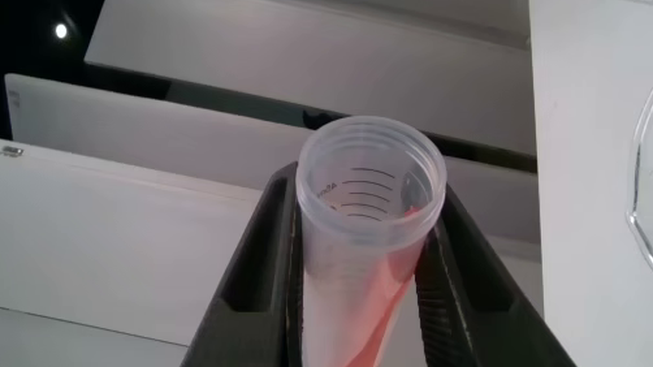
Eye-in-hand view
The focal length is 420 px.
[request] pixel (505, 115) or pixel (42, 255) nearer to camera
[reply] pixel (42, 255)
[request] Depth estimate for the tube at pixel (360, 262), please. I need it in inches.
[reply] about 3.8 inches
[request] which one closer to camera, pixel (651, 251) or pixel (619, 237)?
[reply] pixel (651, 251)
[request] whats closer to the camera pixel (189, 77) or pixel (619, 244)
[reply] pixel (619, 244)
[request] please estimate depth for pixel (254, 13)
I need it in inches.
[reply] about 61.5 inches
